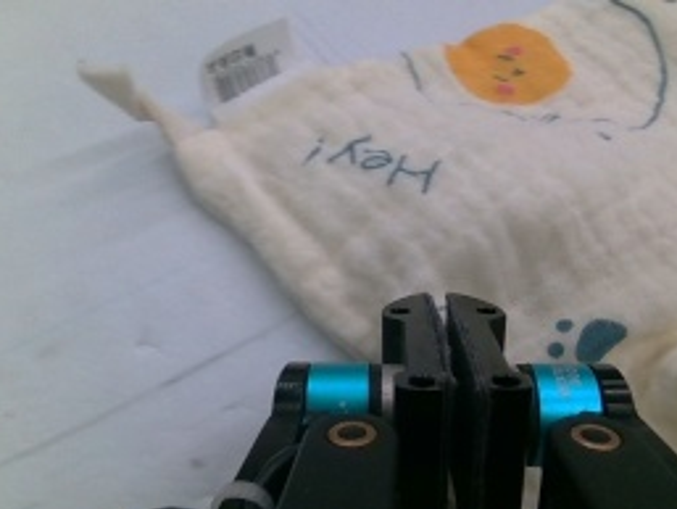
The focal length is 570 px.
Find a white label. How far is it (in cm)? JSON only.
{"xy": [251, 64], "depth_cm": 16.5}
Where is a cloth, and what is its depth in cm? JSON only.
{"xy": [615, 170], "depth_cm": 14.2}
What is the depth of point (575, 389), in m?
0.083
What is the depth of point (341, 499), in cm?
6.1
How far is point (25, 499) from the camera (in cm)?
10.5
